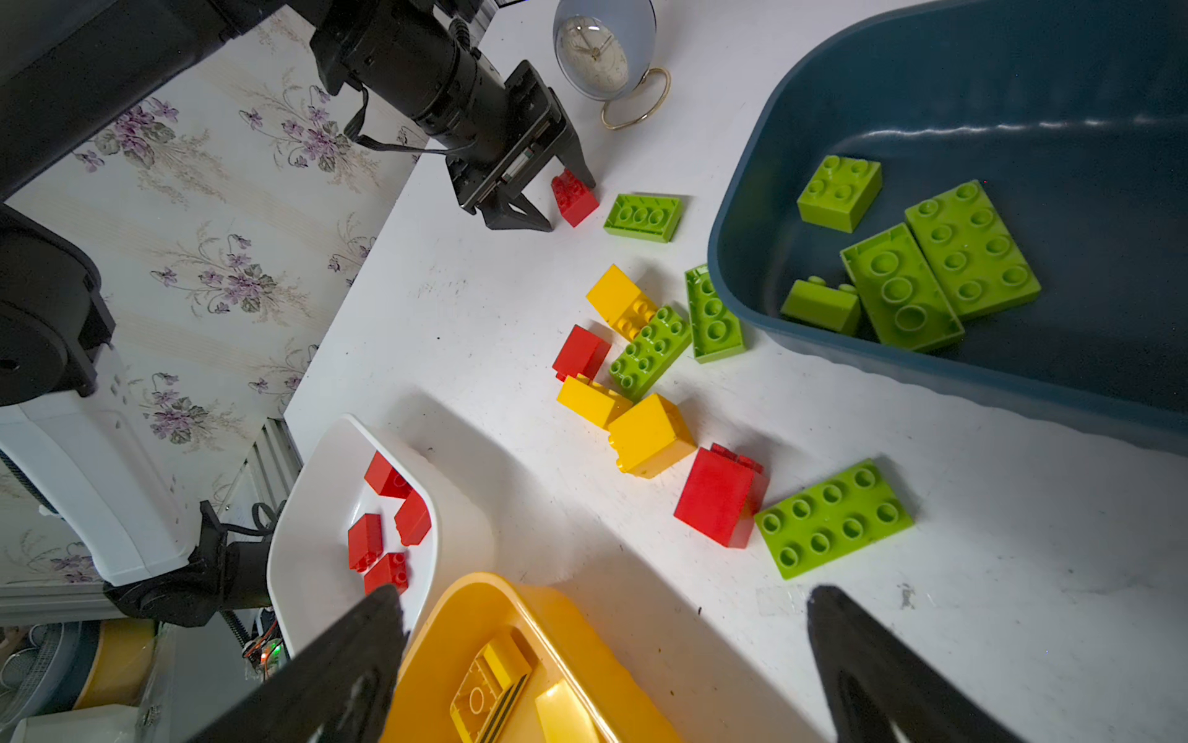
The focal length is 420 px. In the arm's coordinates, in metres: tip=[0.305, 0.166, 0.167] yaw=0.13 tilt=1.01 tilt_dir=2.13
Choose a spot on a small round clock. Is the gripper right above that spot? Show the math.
Small round clock: at (594, 51)
Where the gripper would land: (768, 582)
Gap right in the image: about -0.067 m
Gap up in the image: about 0.384 m
Image right, in the arm's axes = (cos(yaw), sin(yaw)) = (cos(0.13), sin(0.13)) = (0.992, 0.130)
Image up, in the arm's axes = (-sin(yaw), cos(yaw)) = (-0.130, 0.992)
Move = gap right * image right + gap up * image up = -0.067 * (0.992, 0.130) + 0.384 * (-0.130, 0.992) = (-0.116, 0.372) m
New position = tip + move = (0.305, 0.166) + (-0.116, 0.372) = (0.189, 0.538) m
Length of the move = sqrt((-0.116)^2 + 0.372^2) = 0.390 m
Lined up (within 0.02 m)? 0.390 >= 0.02, so no
